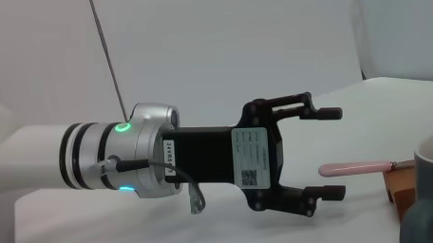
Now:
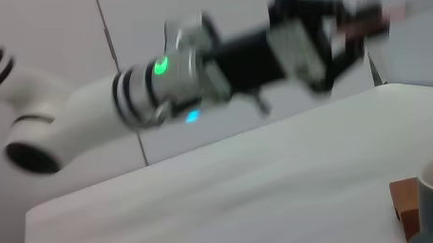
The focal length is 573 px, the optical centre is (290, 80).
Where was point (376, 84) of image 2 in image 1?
[363, 77]
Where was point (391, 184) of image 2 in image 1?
[384, 169]
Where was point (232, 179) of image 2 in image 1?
hidden
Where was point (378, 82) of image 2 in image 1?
[364, 75]
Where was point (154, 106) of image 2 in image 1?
moved
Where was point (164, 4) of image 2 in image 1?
out of view
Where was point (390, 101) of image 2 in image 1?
[379, 94]
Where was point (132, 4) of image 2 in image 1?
out of view
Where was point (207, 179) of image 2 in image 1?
hidden
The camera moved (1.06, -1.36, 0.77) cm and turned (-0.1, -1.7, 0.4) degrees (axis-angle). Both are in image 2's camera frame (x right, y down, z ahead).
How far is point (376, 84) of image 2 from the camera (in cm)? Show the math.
Same point in image 1: (363, 77)
Lens distortion: small
Without the rotation = (363, 77) rotated by (0.1, 1.7, -0.4) degrees = (380, 75)
Parallax in y = 75 - 84 = -9 px, too small to triangulate
Depth by eye ≈ 103.4 cm
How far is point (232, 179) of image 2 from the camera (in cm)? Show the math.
Same point in image 1: hidden, so can't triangulate
Depth by eye ≈ 69.8 cm
